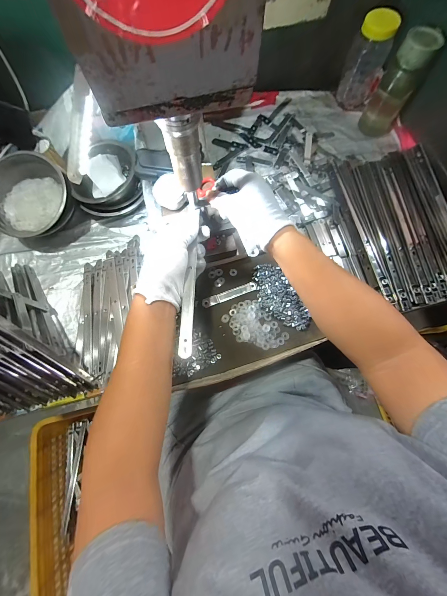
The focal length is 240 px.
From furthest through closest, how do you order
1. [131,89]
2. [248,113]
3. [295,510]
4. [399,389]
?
[248,113], [399,389], [295,510], [131,89]

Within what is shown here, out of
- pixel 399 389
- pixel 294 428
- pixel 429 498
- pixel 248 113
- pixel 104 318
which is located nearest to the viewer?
pixel 429 498

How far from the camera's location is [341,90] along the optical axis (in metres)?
0.616

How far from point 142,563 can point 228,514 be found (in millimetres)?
77

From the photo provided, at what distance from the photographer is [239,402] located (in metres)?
0.457

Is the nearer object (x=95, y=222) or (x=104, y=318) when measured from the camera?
(x=104, y=318)

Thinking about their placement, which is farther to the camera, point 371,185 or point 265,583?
point 371,185

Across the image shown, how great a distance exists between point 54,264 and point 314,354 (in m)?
0.609

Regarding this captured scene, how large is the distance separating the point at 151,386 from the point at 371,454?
0.230 metres

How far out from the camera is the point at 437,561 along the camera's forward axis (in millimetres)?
157

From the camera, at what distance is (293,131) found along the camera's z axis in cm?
61.3

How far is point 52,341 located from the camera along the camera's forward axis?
1.415 ft

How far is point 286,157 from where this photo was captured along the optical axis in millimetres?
572

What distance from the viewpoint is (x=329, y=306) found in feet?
0.974

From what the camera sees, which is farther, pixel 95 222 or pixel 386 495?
pixel 95 222

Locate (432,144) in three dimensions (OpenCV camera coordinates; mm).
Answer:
(451, -332, 525)

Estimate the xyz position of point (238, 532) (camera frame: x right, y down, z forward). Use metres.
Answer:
(0.013, 0.193, 0.200)

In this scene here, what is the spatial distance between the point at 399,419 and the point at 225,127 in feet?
2.266

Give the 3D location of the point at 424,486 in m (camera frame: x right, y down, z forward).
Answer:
(0.158, 0.148, 0.191)

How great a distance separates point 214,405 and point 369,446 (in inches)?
13.80

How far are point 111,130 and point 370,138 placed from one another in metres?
0.609

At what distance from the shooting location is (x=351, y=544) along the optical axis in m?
0.172

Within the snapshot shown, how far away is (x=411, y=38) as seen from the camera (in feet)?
1.476
